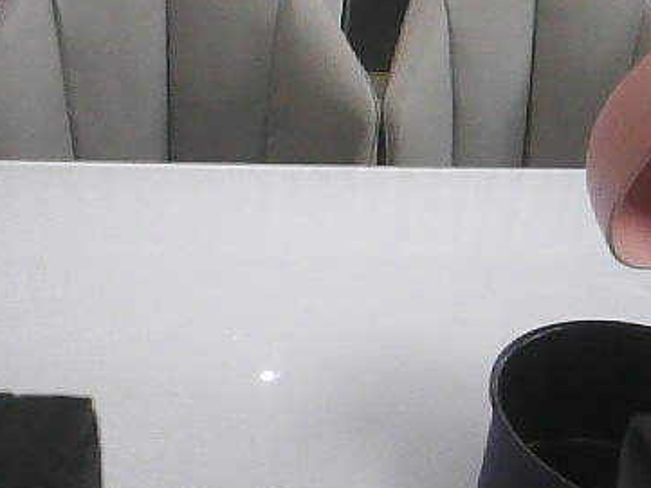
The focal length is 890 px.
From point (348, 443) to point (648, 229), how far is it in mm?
222

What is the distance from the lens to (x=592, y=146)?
0.391 m

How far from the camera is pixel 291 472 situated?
1.673 ft

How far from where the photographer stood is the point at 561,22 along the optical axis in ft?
3.933

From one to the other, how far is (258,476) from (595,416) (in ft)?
0.679

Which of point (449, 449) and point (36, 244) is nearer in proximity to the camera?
point (449, 449)

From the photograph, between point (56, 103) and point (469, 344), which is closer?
point (469, 344)

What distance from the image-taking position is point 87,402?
0.108 meters

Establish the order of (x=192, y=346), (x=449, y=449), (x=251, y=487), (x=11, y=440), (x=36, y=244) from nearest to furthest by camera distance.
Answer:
(x=11, y=440) → (x=251, y=487) → (x=449, y=449) → (x=192, y=346) → (x=36, y=244)

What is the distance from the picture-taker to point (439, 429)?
552 mm

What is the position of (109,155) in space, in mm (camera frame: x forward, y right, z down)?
(1090, -260, -106)

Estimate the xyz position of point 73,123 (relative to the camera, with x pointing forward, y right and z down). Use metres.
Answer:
(1.055, -0.292, -0.140)

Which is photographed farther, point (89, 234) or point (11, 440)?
point (89, 234)

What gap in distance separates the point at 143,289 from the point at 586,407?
0.336 meters

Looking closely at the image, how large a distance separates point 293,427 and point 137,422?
93mm

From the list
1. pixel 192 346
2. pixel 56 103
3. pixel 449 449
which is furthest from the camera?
pixel 56 103

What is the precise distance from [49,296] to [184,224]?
0.502ft

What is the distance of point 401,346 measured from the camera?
0.632m

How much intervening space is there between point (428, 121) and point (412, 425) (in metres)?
0.638

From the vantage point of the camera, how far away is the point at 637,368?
51.6 cm

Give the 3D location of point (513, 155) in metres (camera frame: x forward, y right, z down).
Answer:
(1.233, 0.262, -0.123)

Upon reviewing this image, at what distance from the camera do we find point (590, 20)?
119.5 centimetres

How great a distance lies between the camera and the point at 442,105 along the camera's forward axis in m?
1.150
